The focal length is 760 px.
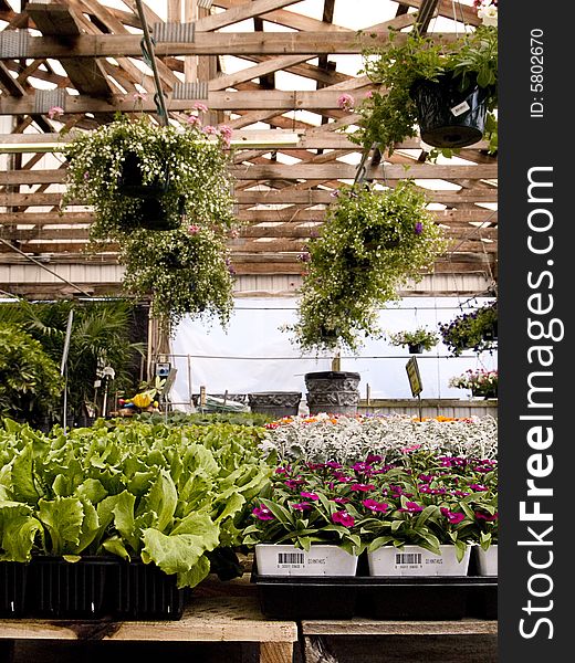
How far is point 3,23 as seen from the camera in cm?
763

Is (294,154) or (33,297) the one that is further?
(33,297)

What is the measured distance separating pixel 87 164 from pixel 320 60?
125 inches

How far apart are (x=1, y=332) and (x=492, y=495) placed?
12.8ft

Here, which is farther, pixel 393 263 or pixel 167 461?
pixel 393 263

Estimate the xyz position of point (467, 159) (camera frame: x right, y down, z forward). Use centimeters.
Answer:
(174, -167, 733)

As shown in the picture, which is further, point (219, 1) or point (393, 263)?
point (219, 1)

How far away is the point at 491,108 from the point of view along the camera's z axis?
2393 millimetres

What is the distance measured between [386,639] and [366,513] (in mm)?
543

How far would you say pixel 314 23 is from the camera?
20.7 feet

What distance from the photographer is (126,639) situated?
1347 millimetres

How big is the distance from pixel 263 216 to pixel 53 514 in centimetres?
811

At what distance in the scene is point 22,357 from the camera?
4.83 metres

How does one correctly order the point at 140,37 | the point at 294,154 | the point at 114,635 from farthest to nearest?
the point at 294,154 → the point at 140,37 → the point at 114,635

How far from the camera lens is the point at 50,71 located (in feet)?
26.2

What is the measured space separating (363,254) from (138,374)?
8570 mm

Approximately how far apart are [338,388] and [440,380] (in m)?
6.95

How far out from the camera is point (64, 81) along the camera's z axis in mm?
8117

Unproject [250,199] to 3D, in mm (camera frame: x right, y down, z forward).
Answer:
(-397, -1415, 8102)

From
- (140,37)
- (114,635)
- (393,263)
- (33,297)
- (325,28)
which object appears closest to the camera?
(114,635)

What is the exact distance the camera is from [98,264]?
13.4 metres

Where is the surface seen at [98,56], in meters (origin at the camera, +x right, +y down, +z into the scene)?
(-1.12, -1.63, 4.48)

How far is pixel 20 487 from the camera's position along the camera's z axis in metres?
1.52
